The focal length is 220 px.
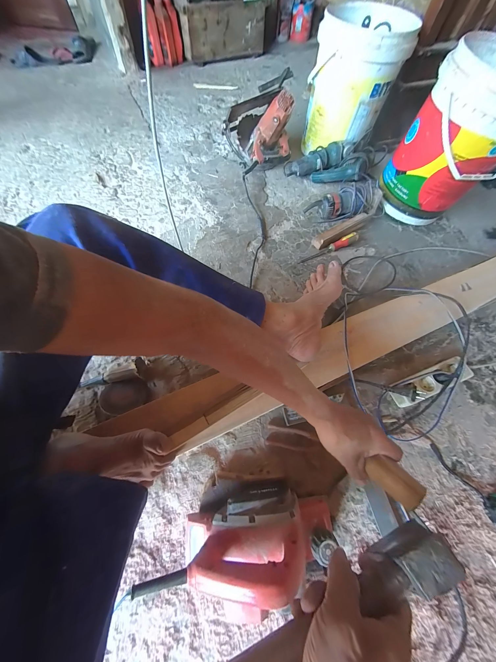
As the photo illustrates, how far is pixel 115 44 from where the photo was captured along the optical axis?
44.36 inches

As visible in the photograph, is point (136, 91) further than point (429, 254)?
Yes

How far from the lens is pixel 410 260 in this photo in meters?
0.75

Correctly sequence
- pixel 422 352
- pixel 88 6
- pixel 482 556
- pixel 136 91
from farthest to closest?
pixel 88 6 > pixel 136 91 > pixel 422 352 > pixel 482 556

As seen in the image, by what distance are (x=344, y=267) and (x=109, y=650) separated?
0.97 m

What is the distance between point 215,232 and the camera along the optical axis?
30.10 inches

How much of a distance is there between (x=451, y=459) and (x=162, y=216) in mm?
1063

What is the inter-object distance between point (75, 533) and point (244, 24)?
2.26 m

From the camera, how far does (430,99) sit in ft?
2.02

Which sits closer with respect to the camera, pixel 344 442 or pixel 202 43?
pixel 344 442

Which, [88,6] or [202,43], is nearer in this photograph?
[202,43]

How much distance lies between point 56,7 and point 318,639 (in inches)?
112.10

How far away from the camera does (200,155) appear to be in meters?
0.96

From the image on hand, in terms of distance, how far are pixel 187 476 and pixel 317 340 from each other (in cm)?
39.0

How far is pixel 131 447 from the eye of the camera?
38.8 centimetres

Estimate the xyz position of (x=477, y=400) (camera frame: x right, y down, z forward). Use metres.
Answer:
(0.567, 0.171, 0.553)

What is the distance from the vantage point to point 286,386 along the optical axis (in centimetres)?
27.7

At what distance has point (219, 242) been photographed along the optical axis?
0.75m

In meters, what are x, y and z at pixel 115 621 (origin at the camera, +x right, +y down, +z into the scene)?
(-0.224, 0.490, 0.378)

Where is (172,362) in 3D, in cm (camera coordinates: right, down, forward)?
(-19.1, 7.9, 56.7)

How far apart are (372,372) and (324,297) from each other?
263mm

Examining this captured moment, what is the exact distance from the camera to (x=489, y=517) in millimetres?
441

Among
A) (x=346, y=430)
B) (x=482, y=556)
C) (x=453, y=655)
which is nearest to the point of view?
(x=346, y=430)
